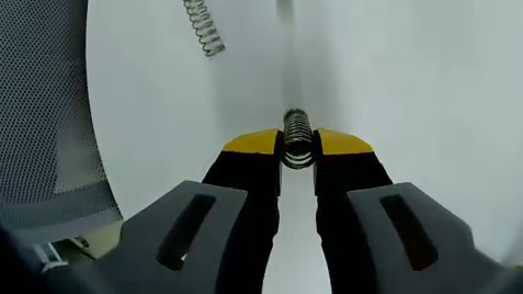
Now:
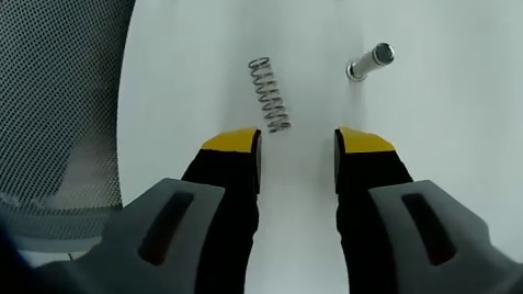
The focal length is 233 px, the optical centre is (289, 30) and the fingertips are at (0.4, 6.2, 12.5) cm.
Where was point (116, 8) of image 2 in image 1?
out of view
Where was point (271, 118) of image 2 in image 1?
[206, 43]
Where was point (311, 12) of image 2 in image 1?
out of view
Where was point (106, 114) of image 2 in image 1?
[79, 89]
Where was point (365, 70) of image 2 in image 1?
out of view
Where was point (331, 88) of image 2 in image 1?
[261, 8]
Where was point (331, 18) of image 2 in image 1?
out of view
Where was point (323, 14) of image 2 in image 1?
out of view
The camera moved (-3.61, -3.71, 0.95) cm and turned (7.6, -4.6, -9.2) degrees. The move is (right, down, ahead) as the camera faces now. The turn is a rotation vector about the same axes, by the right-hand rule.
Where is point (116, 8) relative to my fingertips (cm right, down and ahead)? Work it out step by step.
Same point in image 1: out of view, so can't triangulate
Depth ≈ 20.3 cm
Right of the camera ≈ -18.9 cm
Down from the camera ≈ -2.5 cm
From the fingertips = (right, down, depth) − fingertips = (-18.9, -2.5, 20.3) − (0.4, 6.2, 12.5) = (-19.3, -8.7, 7.8) cm
Between the fingers? no
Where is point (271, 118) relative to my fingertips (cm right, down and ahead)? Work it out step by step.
Same point in image 1: (206, 43)
Lens distortion: too large to triangulate
Depth ≈ 15.2 cm
Right of the camera ≈ -1.3 cm
Down from the camera ≈ 6.0 cm
From the fingertips = (right, down, depth) − fingertips = (-1.3, 6.0, 15.2) − (0.4, 6.2, 12.5) = (-1.7, -0.2, 2.7) cm
Between the fingers? no
